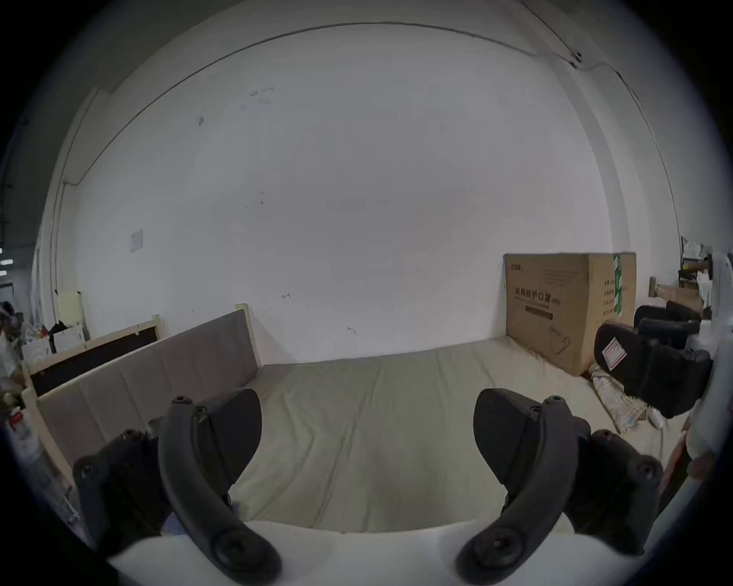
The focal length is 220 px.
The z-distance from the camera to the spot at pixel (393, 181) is 40.9 inches.
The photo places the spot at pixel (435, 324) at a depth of 44.9 inches.
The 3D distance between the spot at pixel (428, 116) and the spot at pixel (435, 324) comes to 48.3 inches.
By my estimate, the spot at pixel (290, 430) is 23.3 inches from the camera.
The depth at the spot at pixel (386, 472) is 16.2 inches.
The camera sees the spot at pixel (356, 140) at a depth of 39.7 inches.
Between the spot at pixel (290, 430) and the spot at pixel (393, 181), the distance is 47.1 inches.
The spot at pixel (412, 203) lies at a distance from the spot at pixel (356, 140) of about 19.1 inches.
